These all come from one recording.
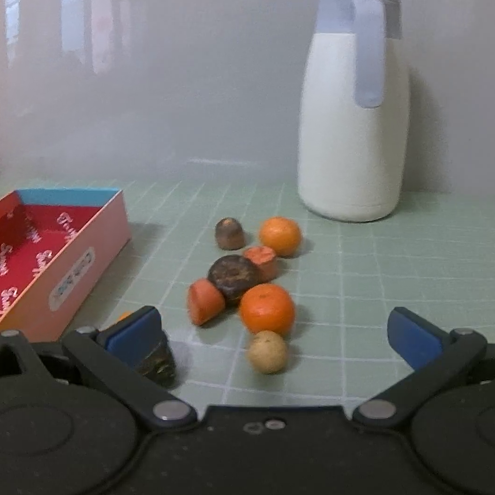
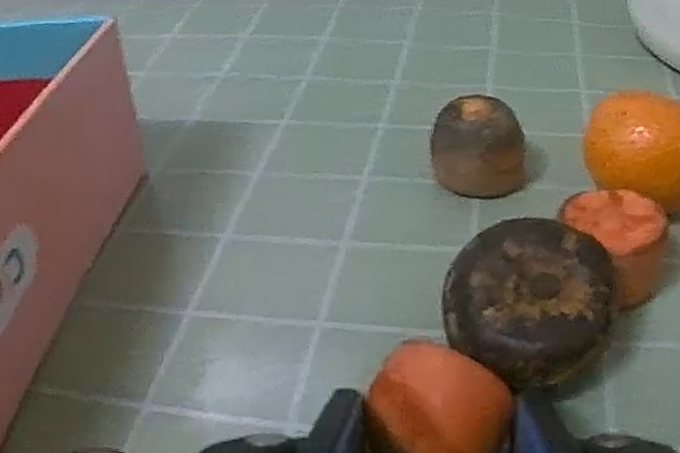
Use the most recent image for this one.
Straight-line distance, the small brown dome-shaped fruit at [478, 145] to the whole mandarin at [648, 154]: 5 centimeters.
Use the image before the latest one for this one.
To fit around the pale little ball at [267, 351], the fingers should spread 3 centimeters.
